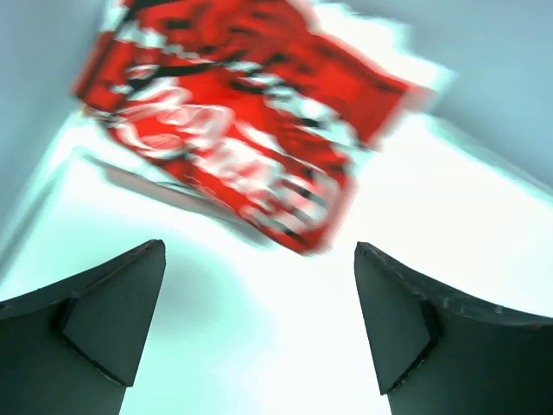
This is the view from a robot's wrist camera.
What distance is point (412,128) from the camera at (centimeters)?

Approximately 41.2 cm

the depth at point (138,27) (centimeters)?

Approximately 24.7 cm

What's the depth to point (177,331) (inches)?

Approximately 13.6 in

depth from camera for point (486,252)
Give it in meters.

Approximately 0.417 m

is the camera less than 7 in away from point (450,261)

No

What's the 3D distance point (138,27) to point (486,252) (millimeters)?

Approximately 445 mm

